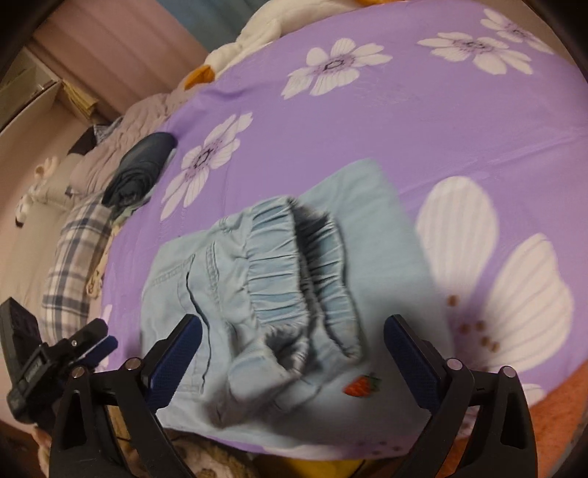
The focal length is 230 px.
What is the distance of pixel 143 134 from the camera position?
782 millimetres

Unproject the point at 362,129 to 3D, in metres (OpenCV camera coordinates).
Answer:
(0.070, -0.127, 0.202)

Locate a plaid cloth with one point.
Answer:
[74,253]

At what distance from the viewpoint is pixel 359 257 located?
133 millimetres

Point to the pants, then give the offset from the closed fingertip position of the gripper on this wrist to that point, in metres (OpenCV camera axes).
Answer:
[294,301], offset (-0.001, -0.012, -0.016)

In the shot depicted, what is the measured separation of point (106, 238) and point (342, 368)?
2.691ft

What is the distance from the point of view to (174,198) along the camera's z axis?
37.5 centimetres

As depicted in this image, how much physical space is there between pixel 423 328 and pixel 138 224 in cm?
56.0

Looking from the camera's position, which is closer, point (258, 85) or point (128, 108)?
point (258, 85)

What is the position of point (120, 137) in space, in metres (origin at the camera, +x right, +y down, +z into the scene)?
(-0.849, -0.563, 0.762)

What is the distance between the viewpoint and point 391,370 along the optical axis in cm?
10.2

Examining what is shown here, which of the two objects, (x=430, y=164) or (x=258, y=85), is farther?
(x=258, y=85)

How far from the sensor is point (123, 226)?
461 millimetres

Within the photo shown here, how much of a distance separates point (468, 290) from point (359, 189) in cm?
9.3

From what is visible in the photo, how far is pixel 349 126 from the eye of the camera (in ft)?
0.700

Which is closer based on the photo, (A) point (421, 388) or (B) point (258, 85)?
(A) point (421, 388)

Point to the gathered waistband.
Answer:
(301, 265)

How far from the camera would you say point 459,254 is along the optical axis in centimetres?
11.1

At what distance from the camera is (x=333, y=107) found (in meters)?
0.248

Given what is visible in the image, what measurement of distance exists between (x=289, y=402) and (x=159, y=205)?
446 millimetres
